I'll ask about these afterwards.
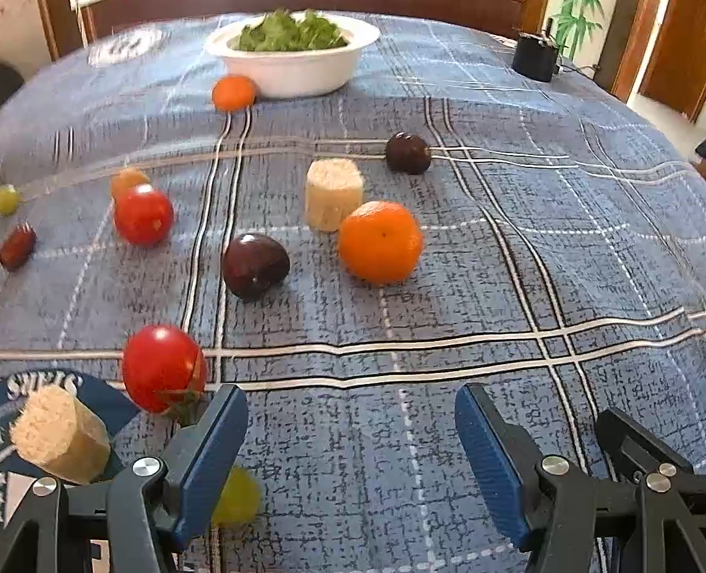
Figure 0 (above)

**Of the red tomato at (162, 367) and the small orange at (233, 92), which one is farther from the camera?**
The small orange

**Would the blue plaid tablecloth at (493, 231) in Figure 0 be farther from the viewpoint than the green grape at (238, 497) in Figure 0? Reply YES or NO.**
YES

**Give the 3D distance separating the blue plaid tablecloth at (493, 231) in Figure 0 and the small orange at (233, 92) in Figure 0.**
8.5 inches

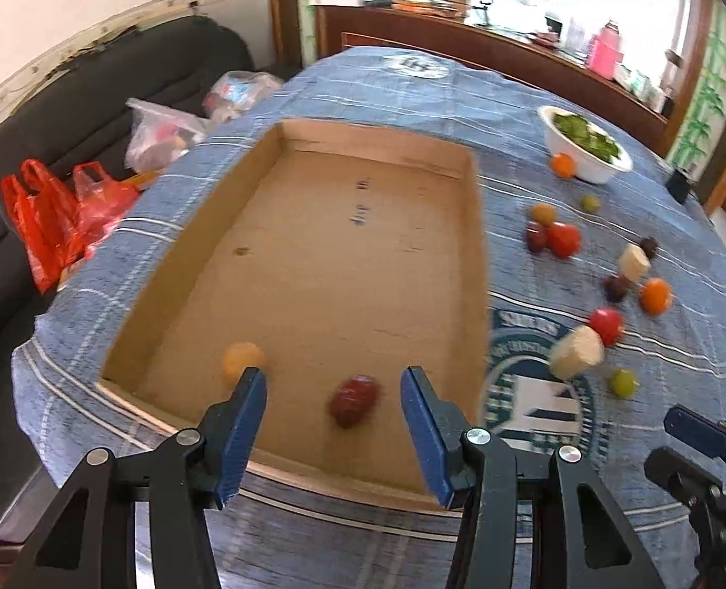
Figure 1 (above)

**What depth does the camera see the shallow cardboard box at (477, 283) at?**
8.2 inches

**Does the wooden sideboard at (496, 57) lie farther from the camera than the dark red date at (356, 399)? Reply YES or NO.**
YES

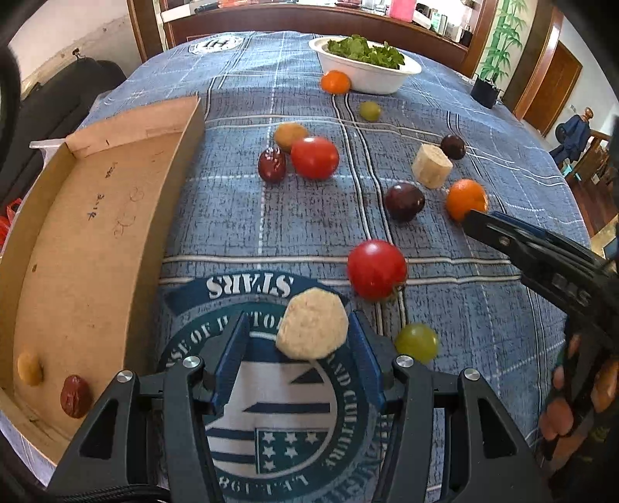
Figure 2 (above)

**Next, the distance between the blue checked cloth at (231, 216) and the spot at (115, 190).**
4.8 inches

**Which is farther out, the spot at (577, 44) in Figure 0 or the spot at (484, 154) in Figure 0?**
The spot at (577, 44) in Figure 0

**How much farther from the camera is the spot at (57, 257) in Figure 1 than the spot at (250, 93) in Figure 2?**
14.6 inches

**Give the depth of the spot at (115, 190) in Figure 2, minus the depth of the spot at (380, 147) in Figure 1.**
-5.8 inches

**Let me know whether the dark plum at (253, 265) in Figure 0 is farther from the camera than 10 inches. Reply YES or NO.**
NO

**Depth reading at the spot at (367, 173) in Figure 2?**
7.0 inches

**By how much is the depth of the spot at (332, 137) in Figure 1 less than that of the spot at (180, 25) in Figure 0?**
6.5 inches

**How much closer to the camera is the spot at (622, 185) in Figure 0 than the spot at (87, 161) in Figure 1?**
15.0 inches

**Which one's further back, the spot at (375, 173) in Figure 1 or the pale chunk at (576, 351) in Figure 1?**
The spot at (375, 173) in Figure 1

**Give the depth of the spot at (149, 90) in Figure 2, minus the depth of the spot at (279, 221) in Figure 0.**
2.2 inches

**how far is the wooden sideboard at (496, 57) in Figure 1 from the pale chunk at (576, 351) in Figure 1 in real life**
33.8 inches

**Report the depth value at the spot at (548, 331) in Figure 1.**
8.6 inches

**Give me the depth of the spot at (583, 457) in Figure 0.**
5.0 inches

